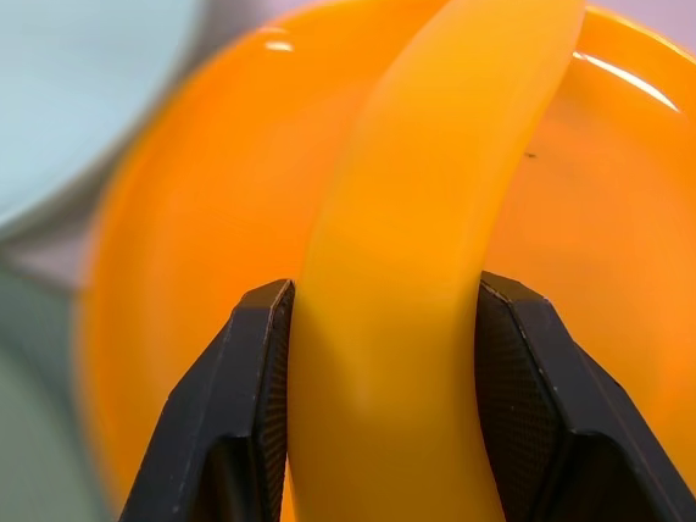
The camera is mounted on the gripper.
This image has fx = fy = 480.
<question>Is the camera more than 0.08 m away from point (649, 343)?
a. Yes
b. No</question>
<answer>a. Yes</answer>
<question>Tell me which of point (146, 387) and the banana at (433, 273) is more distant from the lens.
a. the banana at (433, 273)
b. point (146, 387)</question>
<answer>b. point (146, 387)</answer>
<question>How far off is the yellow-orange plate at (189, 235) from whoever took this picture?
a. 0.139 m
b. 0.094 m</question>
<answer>a. 0.139 m</answer>
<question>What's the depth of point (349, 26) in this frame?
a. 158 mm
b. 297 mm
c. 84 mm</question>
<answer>a. 158 mm</answer>
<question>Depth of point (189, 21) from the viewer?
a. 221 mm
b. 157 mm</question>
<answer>b. 157 mm</answer>
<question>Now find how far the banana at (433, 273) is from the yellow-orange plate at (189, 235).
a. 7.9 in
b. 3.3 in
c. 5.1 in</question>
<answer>b. 3.3 in</answer>
